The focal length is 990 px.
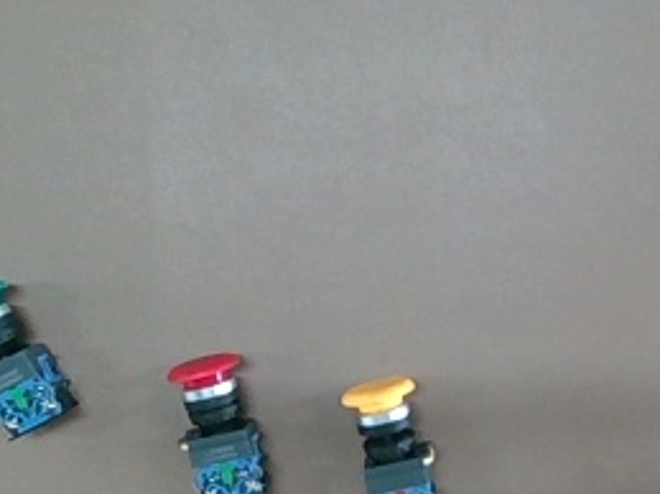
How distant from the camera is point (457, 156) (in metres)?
0.53

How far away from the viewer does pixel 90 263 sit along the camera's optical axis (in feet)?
1.79

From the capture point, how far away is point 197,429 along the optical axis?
1.745 ft

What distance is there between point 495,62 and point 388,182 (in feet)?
0.27

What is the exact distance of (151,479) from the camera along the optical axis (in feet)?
1.79

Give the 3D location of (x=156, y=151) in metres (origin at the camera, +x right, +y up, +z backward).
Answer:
(-0.090, 0.049, -0.542)

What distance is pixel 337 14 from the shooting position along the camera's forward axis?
0.53m

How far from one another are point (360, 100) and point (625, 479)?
25.0cm

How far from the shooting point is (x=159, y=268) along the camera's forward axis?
542mm

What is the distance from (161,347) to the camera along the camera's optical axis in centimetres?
54.3

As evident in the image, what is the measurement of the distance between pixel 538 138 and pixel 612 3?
7.8 centimetres

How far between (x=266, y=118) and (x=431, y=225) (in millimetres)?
103

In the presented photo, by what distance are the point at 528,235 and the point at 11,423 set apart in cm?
29.0

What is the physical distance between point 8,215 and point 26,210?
10 millimetres

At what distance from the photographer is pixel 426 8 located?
52.7 cm

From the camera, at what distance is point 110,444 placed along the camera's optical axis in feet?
1.79

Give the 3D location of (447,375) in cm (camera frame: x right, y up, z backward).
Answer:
(6.4, -7.0, -52.8)

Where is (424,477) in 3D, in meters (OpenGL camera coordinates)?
(0.049, -0.121, -0.504)

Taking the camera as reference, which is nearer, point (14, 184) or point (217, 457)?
point (217, 457)
